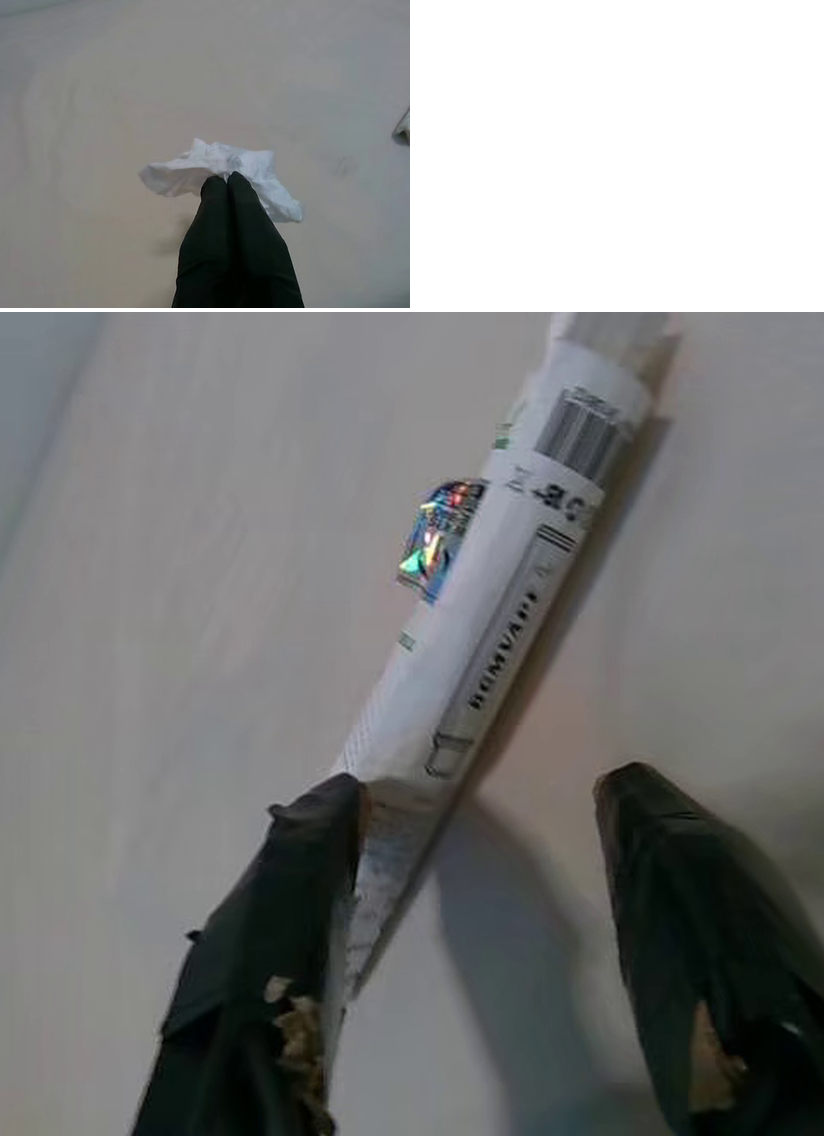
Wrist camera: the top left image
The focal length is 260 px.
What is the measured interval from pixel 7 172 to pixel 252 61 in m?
0.34

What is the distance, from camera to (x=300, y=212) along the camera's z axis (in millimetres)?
111

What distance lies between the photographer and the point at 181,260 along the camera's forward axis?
0.07 meters

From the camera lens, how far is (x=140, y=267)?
0.20 meters

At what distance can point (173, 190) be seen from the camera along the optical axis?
122 mm

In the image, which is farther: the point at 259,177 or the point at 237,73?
the point at 237,73

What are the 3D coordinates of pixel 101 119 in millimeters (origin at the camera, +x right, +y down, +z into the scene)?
(-137, -44, 338)

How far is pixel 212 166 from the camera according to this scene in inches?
4.36

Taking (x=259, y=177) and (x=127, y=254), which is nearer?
(x=259, y=177)

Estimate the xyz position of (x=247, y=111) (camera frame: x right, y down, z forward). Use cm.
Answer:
(4.7, -4.8, 30.5)

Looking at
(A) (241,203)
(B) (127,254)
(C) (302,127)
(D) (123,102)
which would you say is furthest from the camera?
(D) (123,102)

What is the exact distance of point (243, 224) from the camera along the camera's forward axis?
69mm

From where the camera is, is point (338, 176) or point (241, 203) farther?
point (338, 176)

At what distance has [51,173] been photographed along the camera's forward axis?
28.9 cm

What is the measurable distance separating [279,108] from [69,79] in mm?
332

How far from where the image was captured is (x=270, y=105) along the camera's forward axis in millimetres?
307

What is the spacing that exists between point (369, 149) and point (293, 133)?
0.07 meters

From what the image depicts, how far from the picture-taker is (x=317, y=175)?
0.773 feet

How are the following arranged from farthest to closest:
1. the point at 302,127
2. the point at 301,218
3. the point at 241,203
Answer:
the point at 302,127
the point at 301,218
the point at 241,203

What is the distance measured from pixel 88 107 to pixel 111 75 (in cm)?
7.4

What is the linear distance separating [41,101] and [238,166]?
389 mm

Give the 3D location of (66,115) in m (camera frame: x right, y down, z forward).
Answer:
(-0.192, -0.051, 0.355)

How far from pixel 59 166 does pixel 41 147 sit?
51 mm
